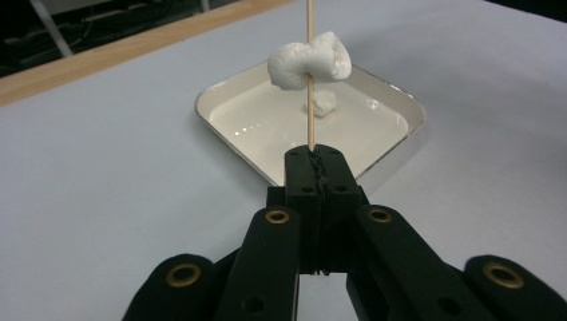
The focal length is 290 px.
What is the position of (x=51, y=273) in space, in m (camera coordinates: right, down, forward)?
(-0.134, 0.065, 0.167)

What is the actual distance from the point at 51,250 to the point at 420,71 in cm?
34.9

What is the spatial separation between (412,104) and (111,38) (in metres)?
1.793

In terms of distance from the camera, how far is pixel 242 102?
0.879 ft

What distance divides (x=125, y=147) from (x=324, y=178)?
0.201m

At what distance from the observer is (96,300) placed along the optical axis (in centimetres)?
15.7

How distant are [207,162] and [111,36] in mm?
1757

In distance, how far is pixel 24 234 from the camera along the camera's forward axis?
7.19 inches

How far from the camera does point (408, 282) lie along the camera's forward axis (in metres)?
0.053

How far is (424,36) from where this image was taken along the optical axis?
358 millimetres

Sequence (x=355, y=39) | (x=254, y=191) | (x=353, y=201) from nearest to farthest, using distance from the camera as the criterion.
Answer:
(x=353, y=201)
(x=254, y=191)
(x=355, y=39)

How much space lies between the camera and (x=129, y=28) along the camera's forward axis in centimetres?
164.7

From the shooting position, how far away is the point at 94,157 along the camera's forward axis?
0.225 metres

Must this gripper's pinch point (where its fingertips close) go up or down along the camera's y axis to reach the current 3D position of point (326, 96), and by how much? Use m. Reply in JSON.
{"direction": "up", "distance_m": 0.063}

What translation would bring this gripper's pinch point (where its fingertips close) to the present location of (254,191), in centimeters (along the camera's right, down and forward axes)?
(-3.0, 1.4, 9.1)

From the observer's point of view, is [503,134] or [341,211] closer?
[341,211]

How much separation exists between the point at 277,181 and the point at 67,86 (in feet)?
0.795

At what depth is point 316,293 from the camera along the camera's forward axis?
16.0cm

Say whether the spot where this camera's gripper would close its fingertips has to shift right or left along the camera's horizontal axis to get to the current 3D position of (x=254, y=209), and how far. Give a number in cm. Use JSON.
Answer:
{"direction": "left", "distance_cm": 2.9}

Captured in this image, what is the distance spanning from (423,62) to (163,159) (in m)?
0.285

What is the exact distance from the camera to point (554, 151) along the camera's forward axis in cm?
23.2

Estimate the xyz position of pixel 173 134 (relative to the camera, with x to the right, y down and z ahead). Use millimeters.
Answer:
(-92, -22, 243)

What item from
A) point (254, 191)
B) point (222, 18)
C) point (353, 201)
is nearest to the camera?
point (353, 201)

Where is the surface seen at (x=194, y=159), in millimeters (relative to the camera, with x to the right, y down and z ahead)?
(-69, -1, 225)

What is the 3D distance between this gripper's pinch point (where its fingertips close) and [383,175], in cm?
12.0

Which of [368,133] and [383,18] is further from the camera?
[383,18]

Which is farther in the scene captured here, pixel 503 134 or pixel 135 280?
pixel 503 134
